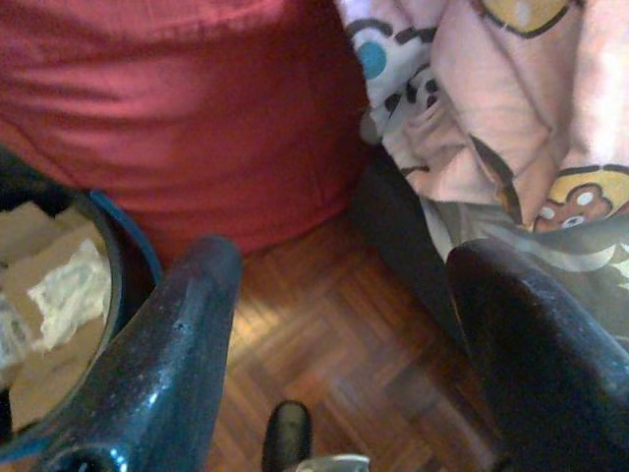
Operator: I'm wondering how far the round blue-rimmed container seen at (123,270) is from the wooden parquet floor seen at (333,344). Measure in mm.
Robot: 368 millimetres
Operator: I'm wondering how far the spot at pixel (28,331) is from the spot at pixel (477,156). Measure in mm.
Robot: 554 millimetres
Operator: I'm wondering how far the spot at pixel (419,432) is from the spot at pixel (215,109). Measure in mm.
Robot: 553 millimetres
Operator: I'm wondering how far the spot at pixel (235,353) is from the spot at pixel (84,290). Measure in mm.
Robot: 255 millimetres
